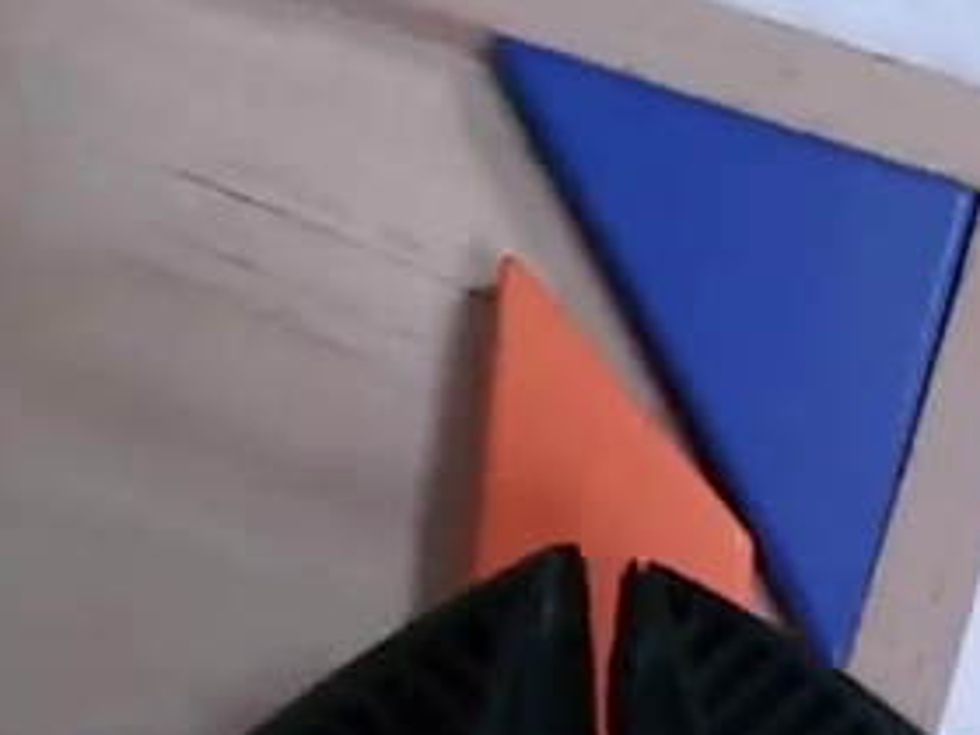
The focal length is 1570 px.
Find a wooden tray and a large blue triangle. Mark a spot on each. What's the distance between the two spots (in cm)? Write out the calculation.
Wooden tray: at (33, 432), depth: about 14.3 cm
Large blue triangle: at (782, 264), depth: about 14.6 cm
Difference in the image plane: about 6.9 cm
Depth difference = 14.6 - 14.3 = 0.3 cm
Distance = sqrt(difference in the image plane^2 + depth difference^2) = sqrt(6.9^2 + 0.3^2) = 6.9 cm
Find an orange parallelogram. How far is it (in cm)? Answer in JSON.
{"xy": [579, 467], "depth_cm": 14.3}
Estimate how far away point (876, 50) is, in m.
0.158
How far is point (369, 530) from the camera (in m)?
0.143
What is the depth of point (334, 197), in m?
0.149
